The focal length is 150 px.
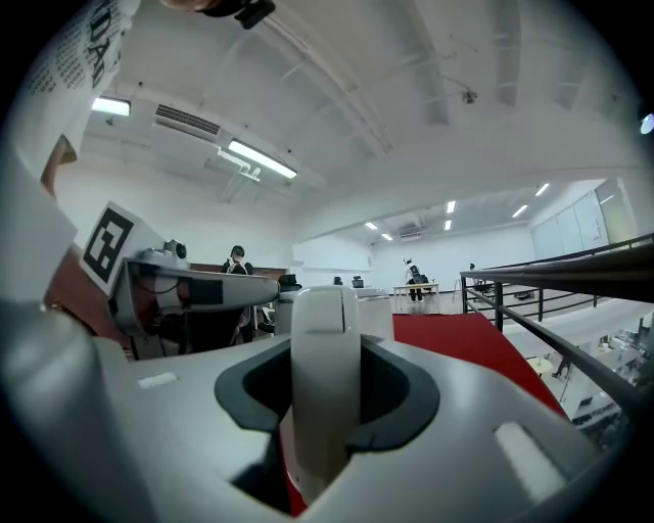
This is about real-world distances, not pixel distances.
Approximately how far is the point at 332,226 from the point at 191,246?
105.76 inches

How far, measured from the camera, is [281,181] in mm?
2669

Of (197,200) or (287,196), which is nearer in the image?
(197,200)

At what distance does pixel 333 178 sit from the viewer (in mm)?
3109

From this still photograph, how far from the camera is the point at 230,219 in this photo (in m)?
2.729

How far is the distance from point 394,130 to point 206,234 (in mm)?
3788

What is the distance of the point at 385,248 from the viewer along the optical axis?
6.069 m

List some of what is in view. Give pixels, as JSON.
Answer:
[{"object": "kettle handle", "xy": [324, 380]}]

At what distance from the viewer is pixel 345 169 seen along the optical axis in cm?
287.2

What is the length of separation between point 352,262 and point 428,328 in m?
5.307

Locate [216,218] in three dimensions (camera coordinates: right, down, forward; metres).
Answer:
(-2.211, -0.778, 2.503)

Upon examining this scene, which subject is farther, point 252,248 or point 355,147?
point 252,248

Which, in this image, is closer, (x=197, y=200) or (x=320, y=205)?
(x=197, y=200)

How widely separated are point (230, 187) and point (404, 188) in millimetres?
2884

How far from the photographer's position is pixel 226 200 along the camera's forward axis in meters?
2.583

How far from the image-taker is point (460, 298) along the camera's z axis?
12.921 feet

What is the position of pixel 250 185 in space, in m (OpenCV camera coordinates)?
(-1.649, -1.510, 2.781)

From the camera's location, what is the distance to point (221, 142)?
1593mm
